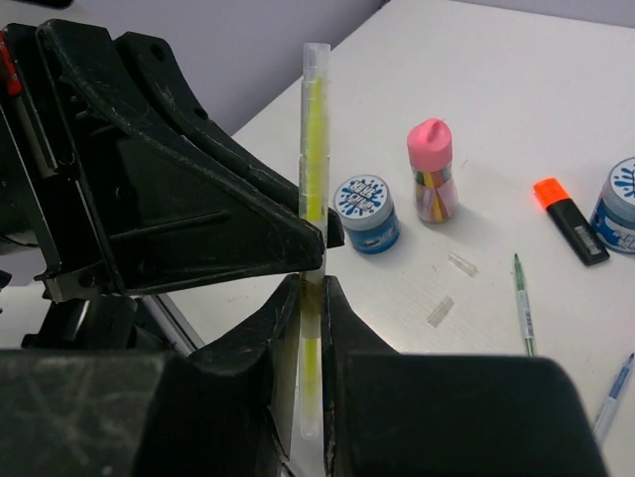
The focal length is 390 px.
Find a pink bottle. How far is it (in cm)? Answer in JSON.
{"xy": [431, 138], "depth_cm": 36.1}
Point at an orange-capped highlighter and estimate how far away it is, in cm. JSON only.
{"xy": [563, 211], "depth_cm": 40.1}
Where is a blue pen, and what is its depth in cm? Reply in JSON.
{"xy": [609, 406], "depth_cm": 31.2}
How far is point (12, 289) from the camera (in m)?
0.351
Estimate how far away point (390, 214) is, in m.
0.423
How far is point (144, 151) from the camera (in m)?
0.139
